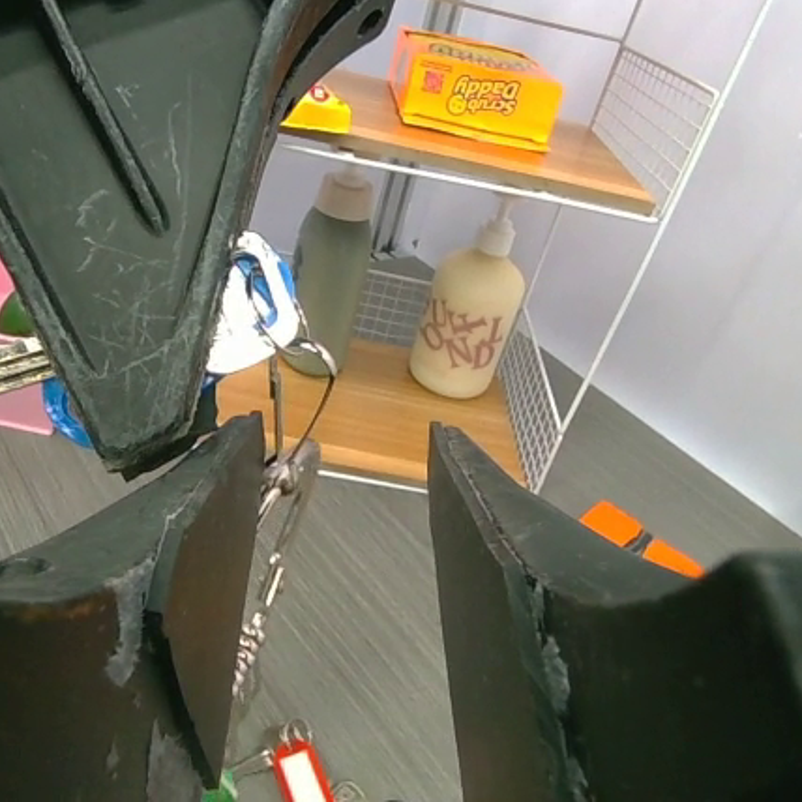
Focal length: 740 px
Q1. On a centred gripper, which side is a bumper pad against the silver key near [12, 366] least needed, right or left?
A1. right

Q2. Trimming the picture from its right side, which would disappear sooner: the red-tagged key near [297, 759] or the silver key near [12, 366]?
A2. the red-tagged key

